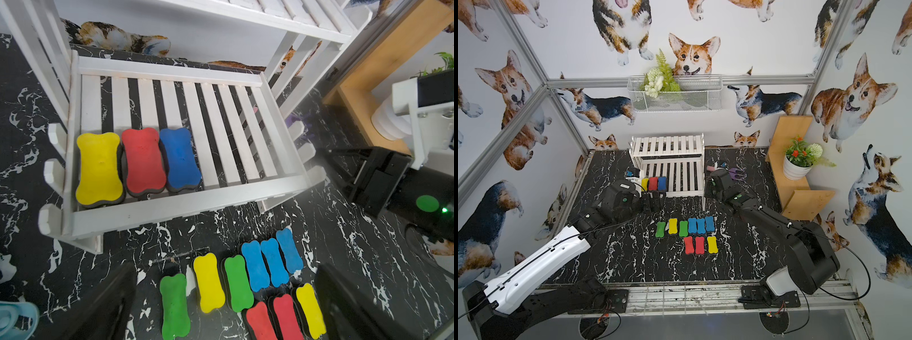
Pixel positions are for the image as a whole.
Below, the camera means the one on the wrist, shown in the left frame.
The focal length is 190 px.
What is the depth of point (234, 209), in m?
0.375
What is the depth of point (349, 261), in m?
0.411
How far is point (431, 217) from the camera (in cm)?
19.9
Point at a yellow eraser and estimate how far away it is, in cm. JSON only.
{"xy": [99, 168], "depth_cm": 17.2}
